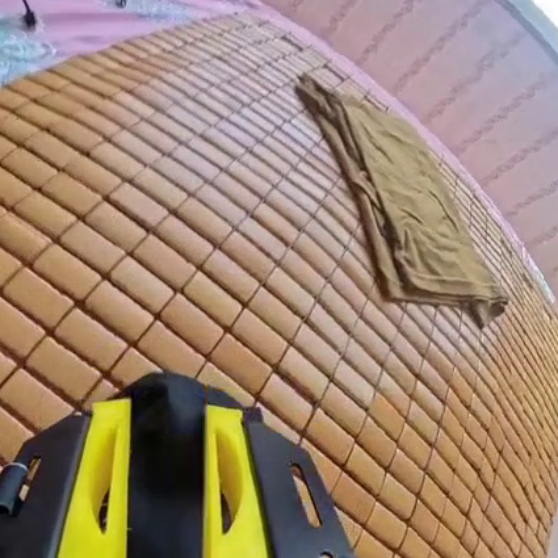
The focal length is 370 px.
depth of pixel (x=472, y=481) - 31.6 cm
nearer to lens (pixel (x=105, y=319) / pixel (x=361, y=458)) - pixel (x=105, y=319)
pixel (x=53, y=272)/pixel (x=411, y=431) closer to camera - pixel (x=53, y=272)
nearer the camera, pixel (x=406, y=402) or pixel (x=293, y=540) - pixel (x=293, y=540)
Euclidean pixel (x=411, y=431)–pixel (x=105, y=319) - 25.5 cm
